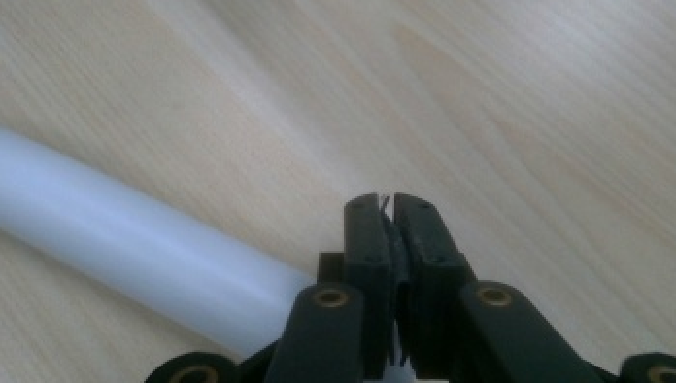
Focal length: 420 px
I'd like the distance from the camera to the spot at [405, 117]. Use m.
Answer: It's roughly 0.147 m from the lens.
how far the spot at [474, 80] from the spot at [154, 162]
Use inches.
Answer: I get 4.5 in.
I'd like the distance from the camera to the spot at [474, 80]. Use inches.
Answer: It's 6.1 in away.
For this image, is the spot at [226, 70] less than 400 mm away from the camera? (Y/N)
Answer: Y
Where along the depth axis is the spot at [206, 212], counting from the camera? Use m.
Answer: Depth: 0.130 m.
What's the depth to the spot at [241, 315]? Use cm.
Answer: Estimated at 8.8 cm.
